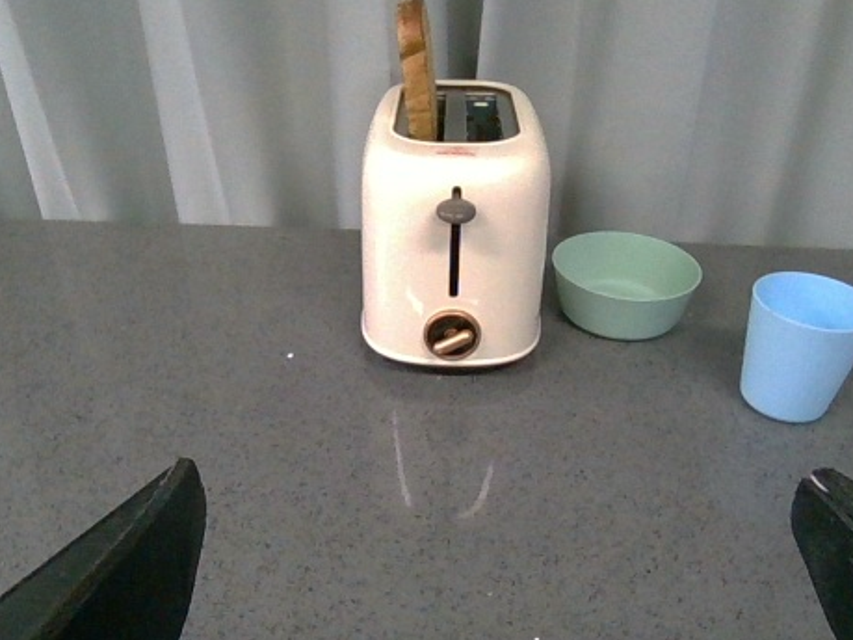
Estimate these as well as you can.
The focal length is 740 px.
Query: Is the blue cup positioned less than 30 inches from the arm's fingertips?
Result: Yes.
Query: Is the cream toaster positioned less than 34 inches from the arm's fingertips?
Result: Yes.
